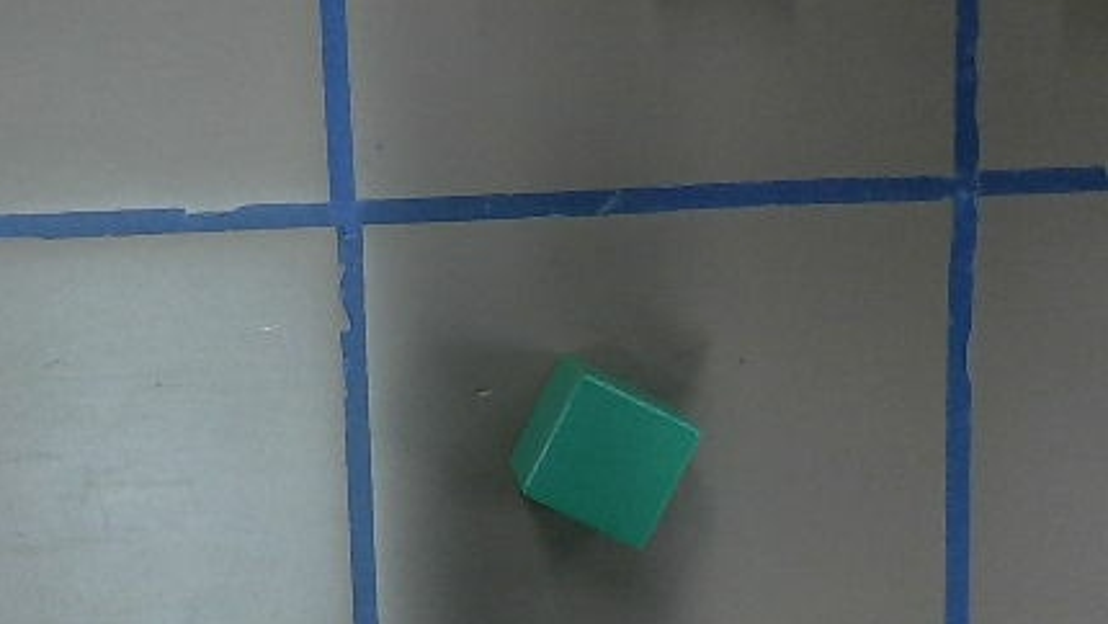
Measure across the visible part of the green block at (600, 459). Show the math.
Physical size ~ 5.6 cm
Opposite edges: (570, 520), (636, 389)
Size in the image = sqrt((636 - 570)**2 + (520 - 389)**2) = 147 px
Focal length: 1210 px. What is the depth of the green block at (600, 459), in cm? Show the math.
Depth = focal length * physical size / size in the image = 1210 * 5.6 / 147 = 46.1 cm
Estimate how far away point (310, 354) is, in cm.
48.7
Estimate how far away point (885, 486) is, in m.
0.489
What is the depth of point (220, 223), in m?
0.479
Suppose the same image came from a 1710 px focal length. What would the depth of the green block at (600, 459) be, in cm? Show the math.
Depth = focal length * physical size / size in the image = 1710 * 5.6 / 147 = 65.1 cm
